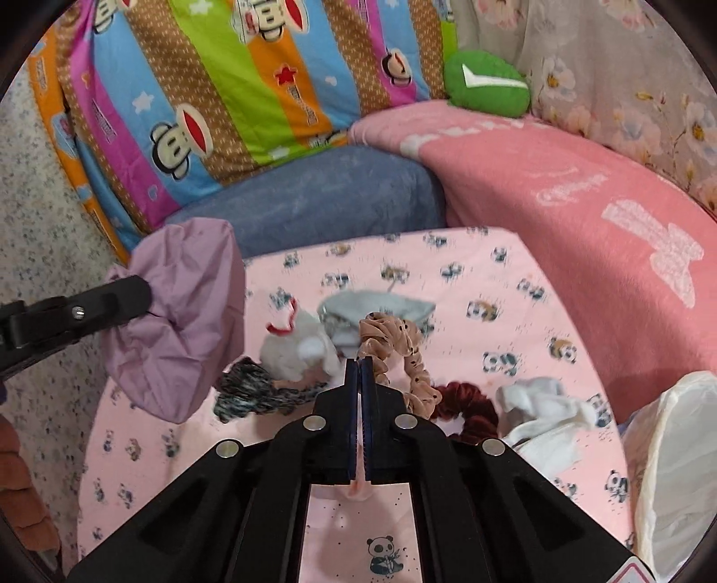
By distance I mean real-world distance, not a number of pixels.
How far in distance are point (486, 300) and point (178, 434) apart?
376mm

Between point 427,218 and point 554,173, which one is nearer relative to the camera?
point 554,173

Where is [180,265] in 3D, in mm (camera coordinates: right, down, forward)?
(-83, -17, 109)

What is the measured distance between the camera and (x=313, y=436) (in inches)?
2.83

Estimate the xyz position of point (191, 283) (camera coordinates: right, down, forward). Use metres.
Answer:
(-0.075, -0.008, 0.107)

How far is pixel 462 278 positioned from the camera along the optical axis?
317 mm

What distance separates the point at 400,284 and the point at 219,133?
0.70m

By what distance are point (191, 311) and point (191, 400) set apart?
0.134 feet

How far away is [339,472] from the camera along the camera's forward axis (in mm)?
66

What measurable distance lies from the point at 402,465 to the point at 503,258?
335mm

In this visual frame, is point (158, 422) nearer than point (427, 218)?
Yes

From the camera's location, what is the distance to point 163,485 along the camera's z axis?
7.42 inches

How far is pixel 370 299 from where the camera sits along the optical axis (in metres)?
0.26

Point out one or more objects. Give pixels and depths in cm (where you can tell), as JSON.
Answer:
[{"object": "white crumpled cloth", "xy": [543, 407], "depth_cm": 13.7}, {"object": "dark speckled scrunchie", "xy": [251, 390]}, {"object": "tan dotted scrunchie", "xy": [394, 345], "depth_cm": 15.2}, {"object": "maroon scrunchie", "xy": [471, 403], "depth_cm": 19.6}, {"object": "white plastic bag", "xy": [672, 471]}, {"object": "grey pouch", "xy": [375, 306]}]

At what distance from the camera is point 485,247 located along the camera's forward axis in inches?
13.81

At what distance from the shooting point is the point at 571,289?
334 mm

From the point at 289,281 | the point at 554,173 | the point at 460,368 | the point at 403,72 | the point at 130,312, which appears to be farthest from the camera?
the point at 403,72

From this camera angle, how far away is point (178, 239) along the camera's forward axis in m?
0.11
